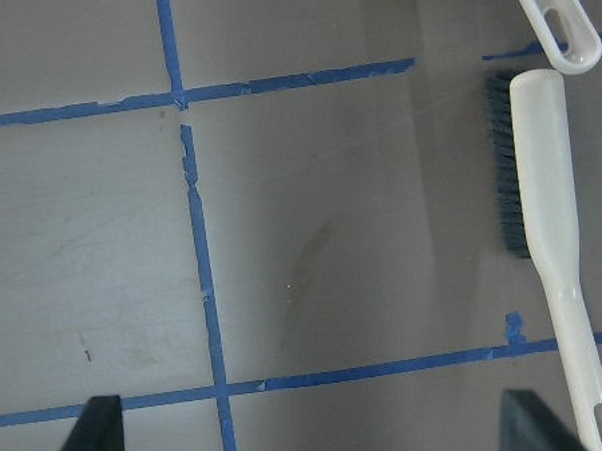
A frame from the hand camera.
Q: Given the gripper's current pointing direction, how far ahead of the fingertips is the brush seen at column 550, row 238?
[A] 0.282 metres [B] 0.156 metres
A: [A] 0.282 metres
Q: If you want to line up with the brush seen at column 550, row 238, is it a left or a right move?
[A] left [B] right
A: [B] right
